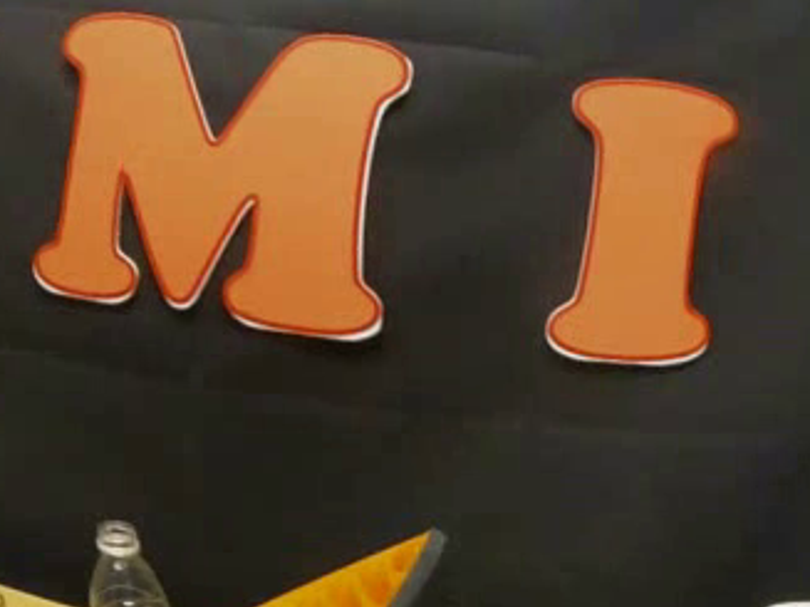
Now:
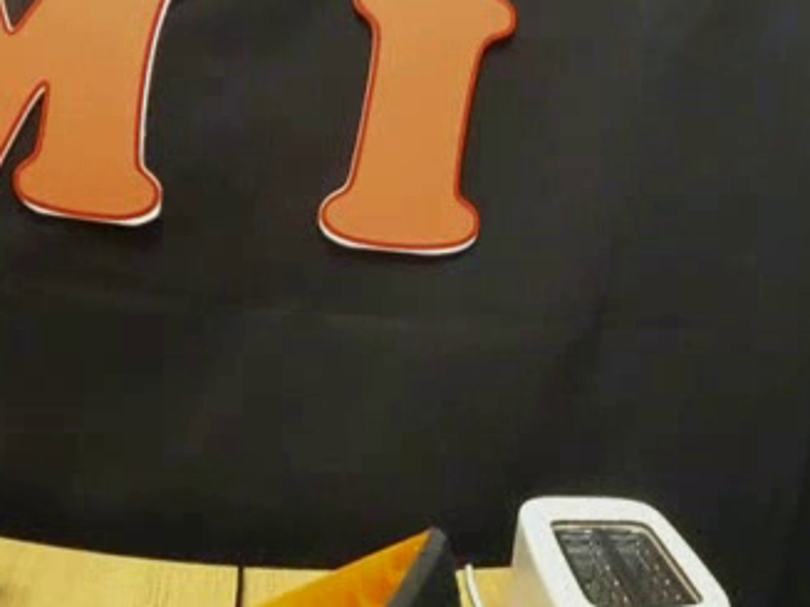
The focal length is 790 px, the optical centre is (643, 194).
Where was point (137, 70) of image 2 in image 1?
[352, 184]
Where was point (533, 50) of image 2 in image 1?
[755, 152]
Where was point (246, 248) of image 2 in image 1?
[469, 361]
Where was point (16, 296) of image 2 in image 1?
[223, 404]
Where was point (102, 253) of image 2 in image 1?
[318, 366]
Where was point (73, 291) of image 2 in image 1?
[285, 401]
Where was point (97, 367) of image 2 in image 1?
[310, 480]
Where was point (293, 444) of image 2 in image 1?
[518, 557]
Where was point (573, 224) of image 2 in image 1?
[809, 327]
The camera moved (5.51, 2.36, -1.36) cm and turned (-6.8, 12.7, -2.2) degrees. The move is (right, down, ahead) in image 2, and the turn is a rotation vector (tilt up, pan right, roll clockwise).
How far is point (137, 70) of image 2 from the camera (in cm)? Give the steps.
Match in image 1: (352, 184)
Lens distortion: too large to triangulate
Depth by eye ≈ 55.3 cm
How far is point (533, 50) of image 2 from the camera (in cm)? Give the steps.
Match in image 1: (755, 152)
Lens distortion: too large to triangulate
Depth by eye ≈ 72.9 cm
